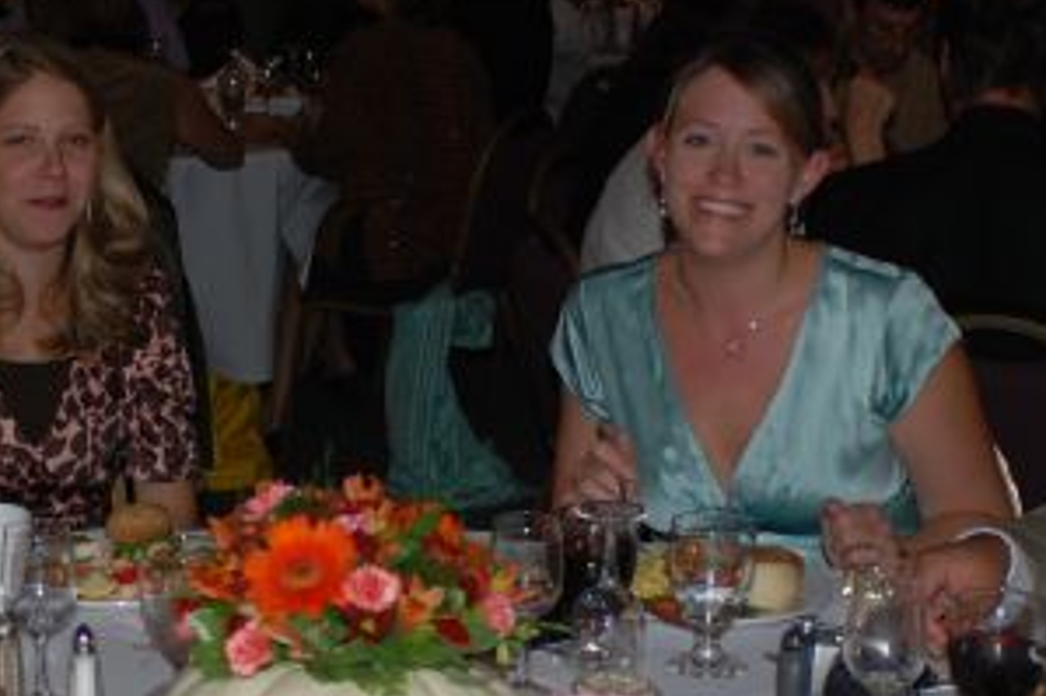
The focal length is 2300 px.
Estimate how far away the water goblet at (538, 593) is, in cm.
231.1
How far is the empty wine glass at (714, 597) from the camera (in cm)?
236.9
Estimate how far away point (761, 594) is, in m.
2.518
